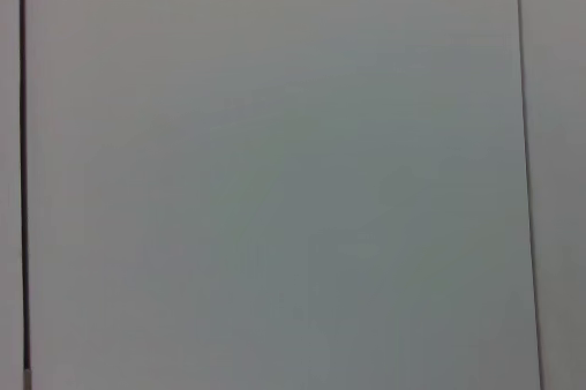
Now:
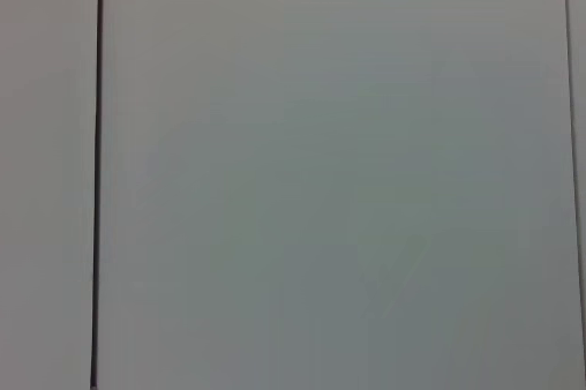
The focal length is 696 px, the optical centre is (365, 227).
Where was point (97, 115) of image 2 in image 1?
[21, 83]
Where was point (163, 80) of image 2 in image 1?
[92, 44]
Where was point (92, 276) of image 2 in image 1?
[22, 253]
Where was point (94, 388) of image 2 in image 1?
[27, 370]
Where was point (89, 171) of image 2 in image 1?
[14, 142]
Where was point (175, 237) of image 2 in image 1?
[111, 210]
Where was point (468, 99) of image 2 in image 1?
[418, 65]
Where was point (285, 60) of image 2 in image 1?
[224, 24]
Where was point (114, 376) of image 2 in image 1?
[49, 357]
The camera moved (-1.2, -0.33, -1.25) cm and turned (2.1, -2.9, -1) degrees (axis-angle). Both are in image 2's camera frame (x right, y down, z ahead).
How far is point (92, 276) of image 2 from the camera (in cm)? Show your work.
Match in image 1: (22, 253)
Lens distortion: small
Without the rotation = (22, 253) rotated by (-2.1, 2.9, 1) degrees = (64, 272)
Disparity in x = 64 − 92 = -28 px
Pixels from centre = 64 − 365 = -301 px
Depth = (focal length × move right − pixels from centre × move ahead) / disparity = (696 × (-1.2) − (-301) × (-1.25)) / (-28) = (-835.2 − 376.25) / (-28) = -1211.45 / (-28) = 43.3 cm
